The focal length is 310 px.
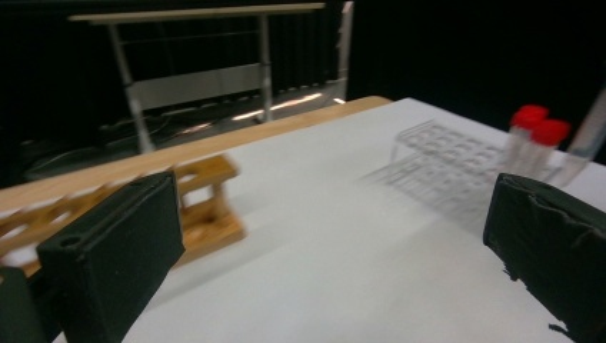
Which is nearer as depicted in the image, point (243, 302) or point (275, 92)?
point (243, 302)

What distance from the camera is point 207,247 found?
305mm

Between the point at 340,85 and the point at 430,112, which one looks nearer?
the point at 430,112

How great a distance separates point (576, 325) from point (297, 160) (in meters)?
0.408

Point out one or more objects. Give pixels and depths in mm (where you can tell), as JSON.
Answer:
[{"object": "wooden rack", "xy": [193, 207], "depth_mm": 346}, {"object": "clear rack", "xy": [442, 153]}]

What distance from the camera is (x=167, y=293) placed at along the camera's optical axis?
0.270m

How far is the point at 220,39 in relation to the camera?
2018mm

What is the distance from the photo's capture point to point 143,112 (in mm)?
2046

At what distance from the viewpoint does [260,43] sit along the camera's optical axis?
1.747 meters

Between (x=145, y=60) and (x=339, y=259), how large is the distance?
75.18 inches

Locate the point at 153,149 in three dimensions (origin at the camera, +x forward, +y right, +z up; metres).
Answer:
(1.725, -0.833, 0.127)

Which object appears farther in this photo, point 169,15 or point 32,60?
point 32,60

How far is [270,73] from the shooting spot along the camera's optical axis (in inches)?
94.10

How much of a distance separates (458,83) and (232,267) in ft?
3.871

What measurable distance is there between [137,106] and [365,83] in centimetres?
116.5

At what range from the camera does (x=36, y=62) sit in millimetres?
1350

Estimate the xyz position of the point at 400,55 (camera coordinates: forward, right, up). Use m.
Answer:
(1.433, 0.453, 0.542)

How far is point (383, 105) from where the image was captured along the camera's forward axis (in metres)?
0.713
